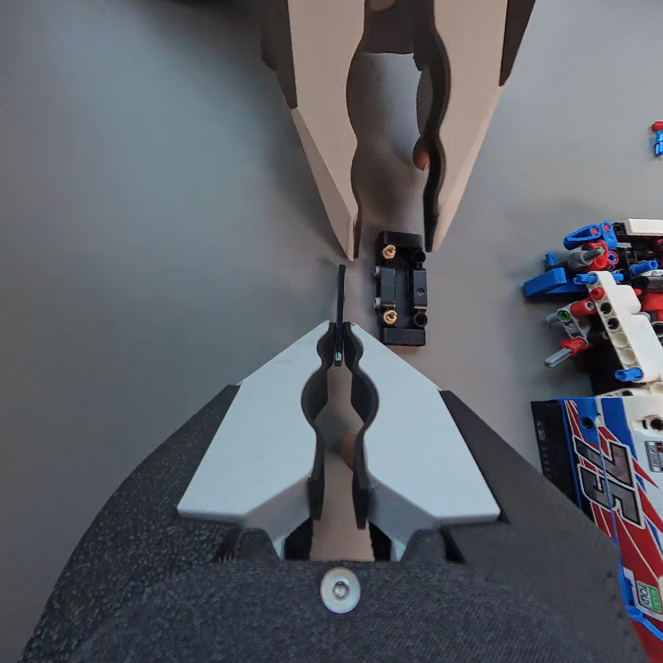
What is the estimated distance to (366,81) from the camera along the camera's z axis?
0.639 ft

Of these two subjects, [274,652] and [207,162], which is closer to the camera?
[274,652]

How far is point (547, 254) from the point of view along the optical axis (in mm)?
187

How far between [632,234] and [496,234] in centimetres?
6.6

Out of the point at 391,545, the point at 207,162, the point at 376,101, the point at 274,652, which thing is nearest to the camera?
the point at 274,652

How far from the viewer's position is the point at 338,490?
0.475ft

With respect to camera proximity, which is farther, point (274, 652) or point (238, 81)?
point (238, 81)

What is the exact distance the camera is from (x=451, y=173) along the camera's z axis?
14.0 centimetres

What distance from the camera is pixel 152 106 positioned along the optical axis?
0.169 m

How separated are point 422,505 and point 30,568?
151 millimetres

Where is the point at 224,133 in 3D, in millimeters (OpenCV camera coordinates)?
(-51, -95, 173)

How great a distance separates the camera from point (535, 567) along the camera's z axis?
0.170 feet

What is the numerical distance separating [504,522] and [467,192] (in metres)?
0.180

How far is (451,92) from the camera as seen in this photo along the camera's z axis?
128 mm

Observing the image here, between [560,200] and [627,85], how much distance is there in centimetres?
11.3

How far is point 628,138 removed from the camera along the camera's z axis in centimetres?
22.3

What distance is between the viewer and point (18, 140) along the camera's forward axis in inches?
6.09

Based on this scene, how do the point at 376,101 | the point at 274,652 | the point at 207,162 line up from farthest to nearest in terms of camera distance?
the point at 376,101 > the point at 207,162 > the point at 274,652

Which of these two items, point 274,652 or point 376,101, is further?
point 376,101

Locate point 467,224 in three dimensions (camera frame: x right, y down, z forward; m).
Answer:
(0.076, -0.058, 0.187)

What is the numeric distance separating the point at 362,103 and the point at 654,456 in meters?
0.217

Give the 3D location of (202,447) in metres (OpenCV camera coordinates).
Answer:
(-0.029, 0.027, 0.076)

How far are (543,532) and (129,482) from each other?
81 millimetres
